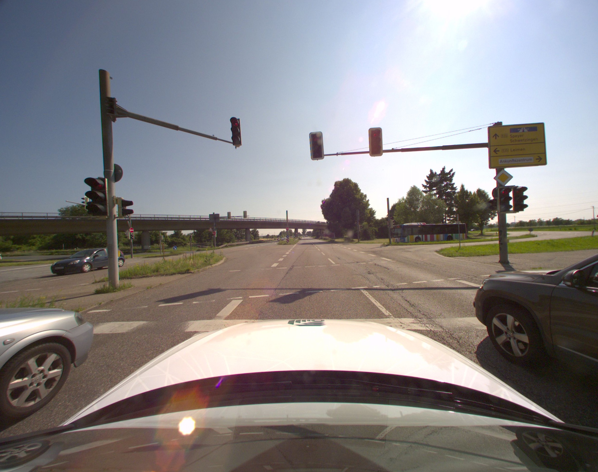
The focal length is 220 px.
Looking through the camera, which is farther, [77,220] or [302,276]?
[77,220]

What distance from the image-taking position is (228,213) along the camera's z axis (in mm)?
41840

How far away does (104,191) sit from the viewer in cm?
658

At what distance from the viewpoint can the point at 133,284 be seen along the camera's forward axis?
7.52 metres

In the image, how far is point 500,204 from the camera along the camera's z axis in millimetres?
10545

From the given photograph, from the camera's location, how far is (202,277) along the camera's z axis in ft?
29.1

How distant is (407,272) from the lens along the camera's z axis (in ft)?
29.4

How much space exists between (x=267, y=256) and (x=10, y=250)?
8465 cm

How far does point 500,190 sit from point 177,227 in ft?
193

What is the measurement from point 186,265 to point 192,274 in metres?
1.40

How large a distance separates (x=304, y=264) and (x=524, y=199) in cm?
1057

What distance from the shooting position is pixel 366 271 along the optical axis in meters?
9.48

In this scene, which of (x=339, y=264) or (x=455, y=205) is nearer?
(x=339, y=264)

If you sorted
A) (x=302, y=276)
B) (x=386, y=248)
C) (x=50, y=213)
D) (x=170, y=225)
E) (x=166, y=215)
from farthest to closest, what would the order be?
(x=170, y=225) → (x=166, y=215) → (x=50, y=213) → (x=386, y=248) → (x=302, y=276)

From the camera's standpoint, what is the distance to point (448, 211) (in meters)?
53.2

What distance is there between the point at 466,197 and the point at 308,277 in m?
58.6

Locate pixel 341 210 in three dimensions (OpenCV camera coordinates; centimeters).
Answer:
(879, -537, 5102)

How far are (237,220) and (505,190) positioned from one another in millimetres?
59735

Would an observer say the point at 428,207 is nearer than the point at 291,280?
No

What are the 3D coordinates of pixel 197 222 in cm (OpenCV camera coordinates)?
(-2558, -302, 5408)

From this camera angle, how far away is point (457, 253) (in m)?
15.4

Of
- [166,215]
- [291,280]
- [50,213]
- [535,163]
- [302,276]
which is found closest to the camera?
[291,280]

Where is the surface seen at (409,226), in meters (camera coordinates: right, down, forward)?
(15.48, -1.11, 32.68)
